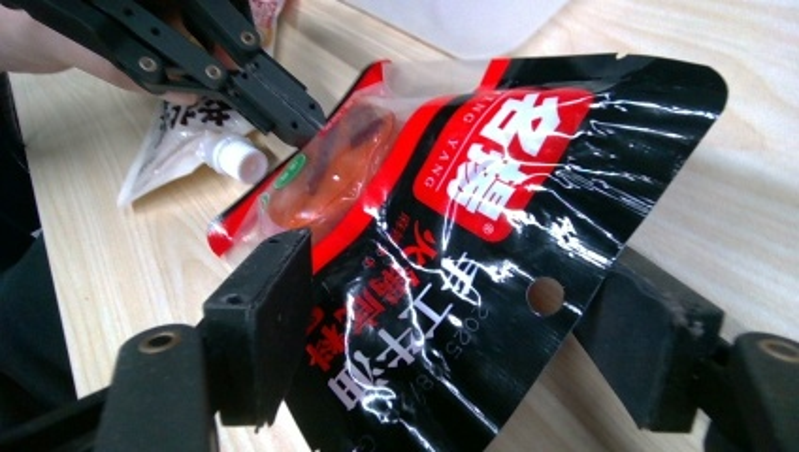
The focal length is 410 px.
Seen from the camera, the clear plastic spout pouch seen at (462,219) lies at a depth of 10.2 cm.
